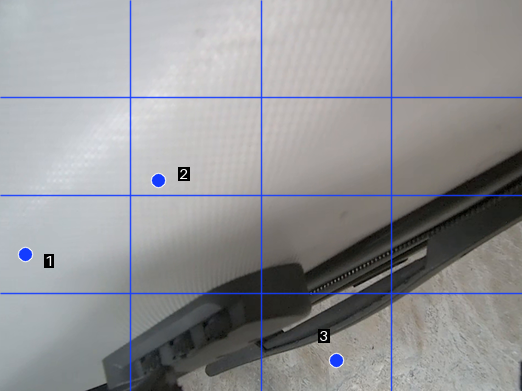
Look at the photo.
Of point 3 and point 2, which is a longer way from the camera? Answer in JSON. {"result": "point 3"}
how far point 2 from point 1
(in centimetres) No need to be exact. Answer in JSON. {"result_cm": 3}
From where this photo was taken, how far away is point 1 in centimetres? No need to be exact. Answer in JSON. {"result_cm": 8}
